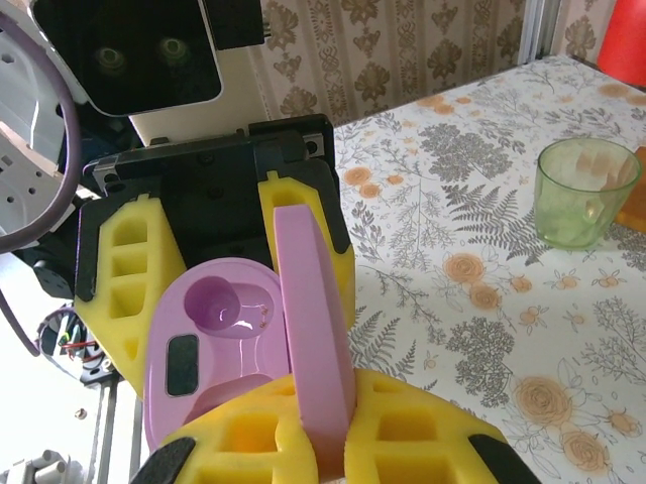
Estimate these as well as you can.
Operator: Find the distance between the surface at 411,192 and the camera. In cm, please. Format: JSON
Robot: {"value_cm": 52.3}
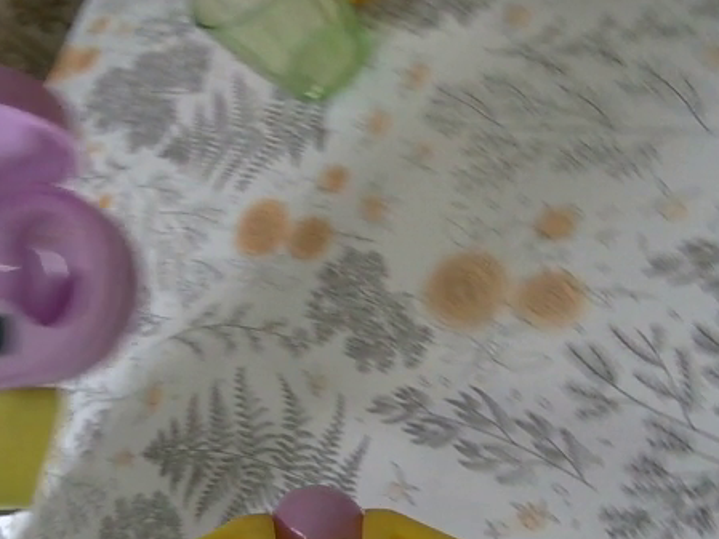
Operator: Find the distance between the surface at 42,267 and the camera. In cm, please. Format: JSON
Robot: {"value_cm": 11.8}
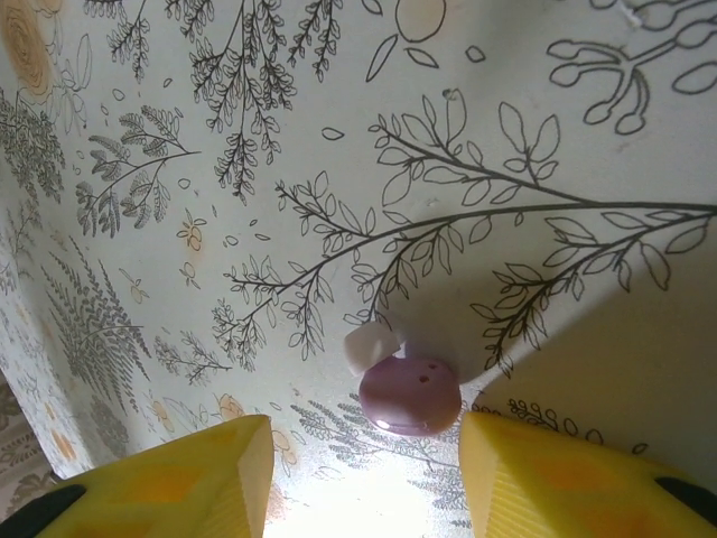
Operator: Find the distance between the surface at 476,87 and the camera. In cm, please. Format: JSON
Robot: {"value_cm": 6.7}
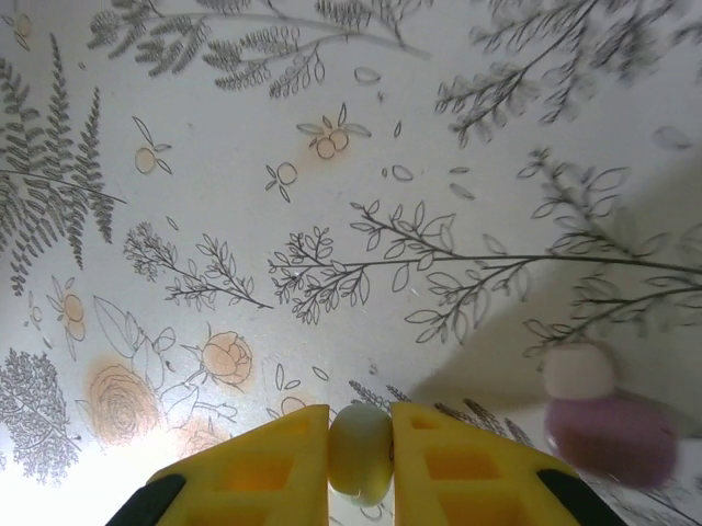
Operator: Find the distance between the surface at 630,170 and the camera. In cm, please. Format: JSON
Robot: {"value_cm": 7.8}
